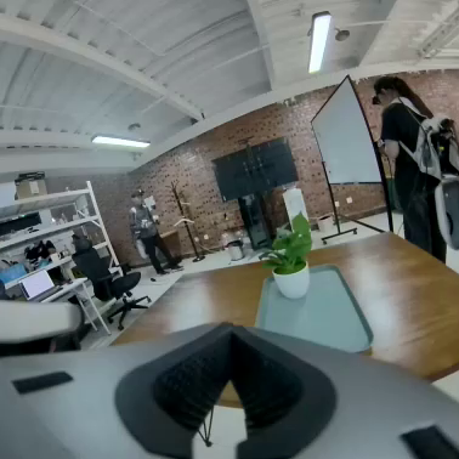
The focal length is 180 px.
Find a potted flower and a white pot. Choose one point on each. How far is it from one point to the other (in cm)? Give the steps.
Potted flower: at (290, 249), depth ≈ 46.5 cm
White pot: at (294, 284), depth ≈ 46.5 cm
Offset in the image plane ≈ 9.6 cm
Depth offset = 46.5 - 46.5 = 0.0 cm
Distance = √(offset in the image plane² + depth offset²) = √(9.6² + 0.0²) = 9.6 cm
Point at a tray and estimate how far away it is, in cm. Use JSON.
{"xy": [328, 317], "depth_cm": 37.6}
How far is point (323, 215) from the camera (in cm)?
322.9
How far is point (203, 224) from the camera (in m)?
3.99
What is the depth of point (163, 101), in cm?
267.8
